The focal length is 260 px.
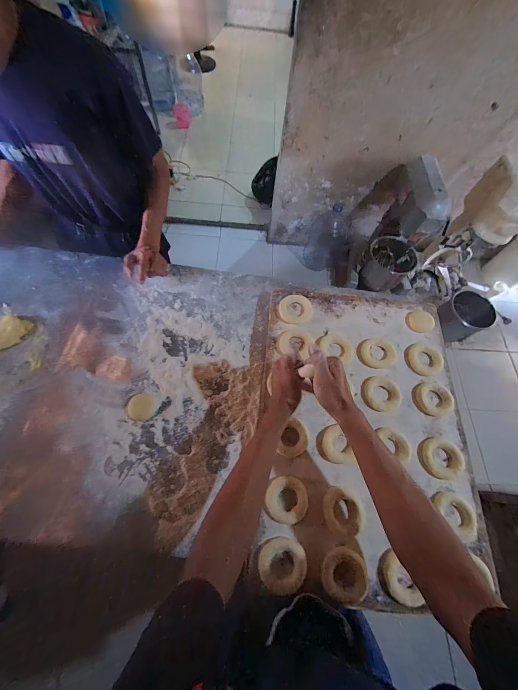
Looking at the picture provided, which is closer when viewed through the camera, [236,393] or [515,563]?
[236,393]

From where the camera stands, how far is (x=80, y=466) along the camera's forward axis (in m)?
0.51

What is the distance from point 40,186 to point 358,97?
1.38m

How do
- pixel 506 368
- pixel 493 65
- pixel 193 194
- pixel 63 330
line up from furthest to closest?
pixel 193 194 > pixel 506 368 > pixel 493 65 > pixel 63 330

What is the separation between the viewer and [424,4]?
984 millimetres

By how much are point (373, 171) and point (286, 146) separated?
1.679ft

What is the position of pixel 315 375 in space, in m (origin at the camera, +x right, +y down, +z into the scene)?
(0.086, 0.047, 0.396)

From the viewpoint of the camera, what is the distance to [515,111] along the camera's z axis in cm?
124.7

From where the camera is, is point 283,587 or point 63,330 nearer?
point 283,587

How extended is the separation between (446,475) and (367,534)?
0.19 meters

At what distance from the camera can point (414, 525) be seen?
1.128ft

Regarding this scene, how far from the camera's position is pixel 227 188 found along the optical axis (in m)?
2.09

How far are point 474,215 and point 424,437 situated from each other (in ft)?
4.78

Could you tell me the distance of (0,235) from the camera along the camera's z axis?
0.74m

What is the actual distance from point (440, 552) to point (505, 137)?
193.5cm

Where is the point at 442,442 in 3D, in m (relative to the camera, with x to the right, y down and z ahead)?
(0.368, 0.196, 0.519)

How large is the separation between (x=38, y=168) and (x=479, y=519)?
1146 millimetres

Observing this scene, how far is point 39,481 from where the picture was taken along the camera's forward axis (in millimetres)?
517

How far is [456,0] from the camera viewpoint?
3.228 feet

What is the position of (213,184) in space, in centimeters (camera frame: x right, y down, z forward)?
(-36.9, -130.3, 209.7)

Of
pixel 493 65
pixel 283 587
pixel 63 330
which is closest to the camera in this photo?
pixel 283 587

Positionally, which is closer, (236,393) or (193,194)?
(236,393)

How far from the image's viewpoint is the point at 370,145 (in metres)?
1.37
